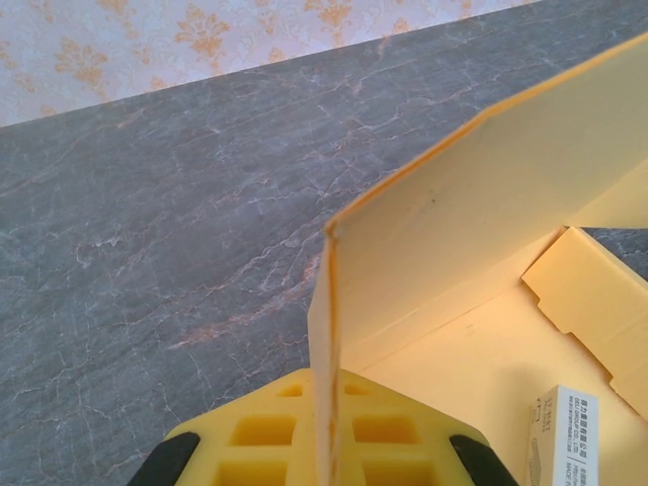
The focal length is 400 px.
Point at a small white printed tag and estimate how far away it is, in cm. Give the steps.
Pixel: (562, 436)
Edge pixels: (531, 435), (597, 435)
Apparent span = 597 - 531 = 66 px
Physical span: about 2.6 cm
Distance = focal length * physical span / apparent span = 400 * 2.6 / 66 = 15.8 cm
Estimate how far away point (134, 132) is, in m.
0.399
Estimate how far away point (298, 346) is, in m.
0.228
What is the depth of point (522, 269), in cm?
19.8
